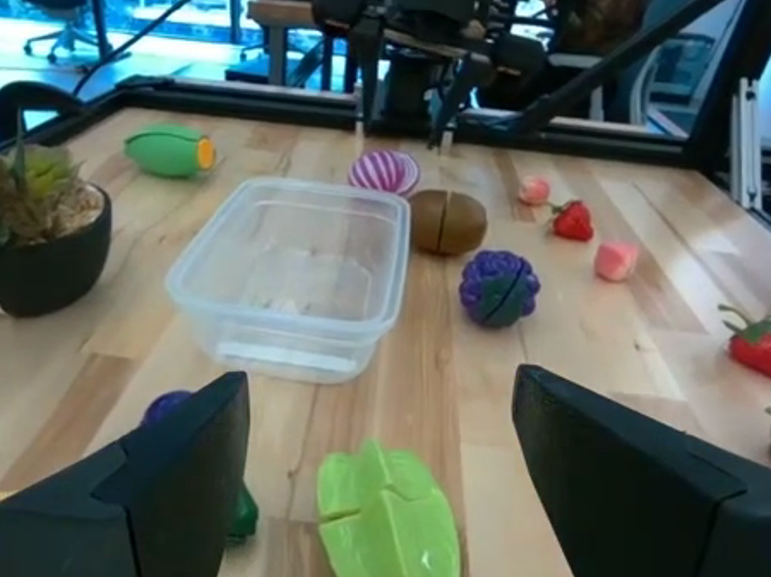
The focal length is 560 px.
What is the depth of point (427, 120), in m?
0.688
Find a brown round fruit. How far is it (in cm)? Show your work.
Position in the image: (449, 213)
Edge pixels: (448, 192), (448, 254)
Span in the image = 254 - 192 = 62 px
True span ≈ 4.7 cm
Depth = focal length * true span / span in the image = 560 * 4.7 / 62 = 42.5 cm
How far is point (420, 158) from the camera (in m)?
0.637
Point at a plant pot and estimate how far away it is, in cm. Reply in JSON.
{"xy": [23, 281], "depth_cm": 30.9}
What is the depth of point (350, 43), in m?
0.458
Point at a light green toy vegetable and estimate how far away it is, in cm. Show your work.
Position in the image: (388, 533)
Edge pixels: (321, 519), (453, 519)
Span in the image = 453 - 321 = 132 px
True span ≈ 4.8 cm
Depth = focal length * true span / span in the image = 560 * 4.8 / 132 = 20.4 cm
